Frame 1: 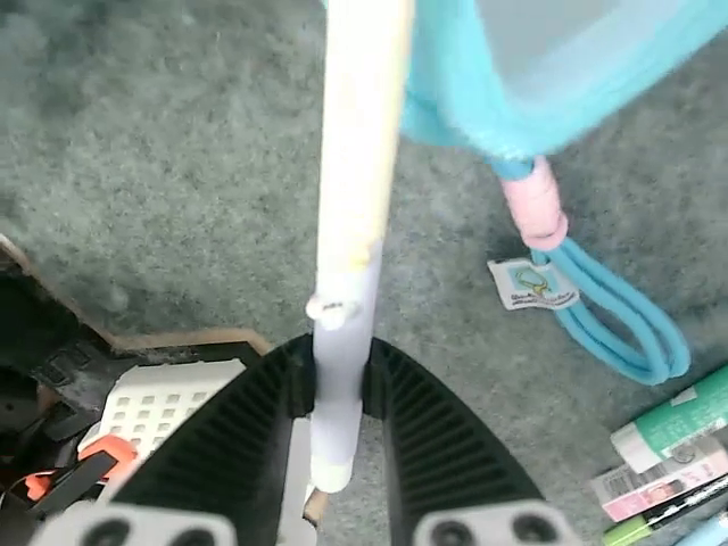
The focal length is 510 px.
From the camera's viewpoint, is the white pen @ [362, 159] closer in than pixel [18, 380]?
Yes.

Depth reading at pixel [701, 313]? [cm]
21.0 centimetres.

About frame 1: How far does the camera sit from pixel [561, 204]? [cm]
19.1 centimetres.

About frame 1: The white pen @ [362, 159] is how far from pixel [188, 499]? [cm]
6.3 centimetres.

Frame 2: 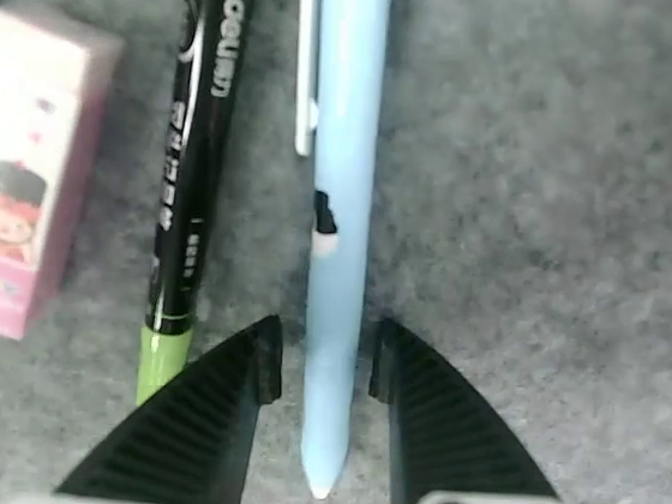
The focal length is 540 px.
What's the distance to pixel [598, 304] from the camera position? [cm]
12.1 centimetres.

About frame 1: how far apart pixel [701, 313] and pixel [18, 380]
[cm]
29.4 centimetres.

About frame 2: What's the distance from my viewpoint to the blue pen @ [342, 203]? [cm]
10.5 centimetres.

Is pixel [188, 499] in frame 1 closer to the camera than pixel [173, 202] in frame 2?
Yes.

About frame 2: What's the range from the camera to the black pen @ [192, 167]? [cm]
10.0 centimetres.

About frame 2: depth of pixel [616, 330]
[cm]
12.4 centimetres.

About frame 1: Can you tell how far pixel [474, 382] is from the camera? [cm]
22.9 centimetres.

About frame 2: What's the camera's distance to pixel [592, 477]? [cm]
14.3 centimetres.

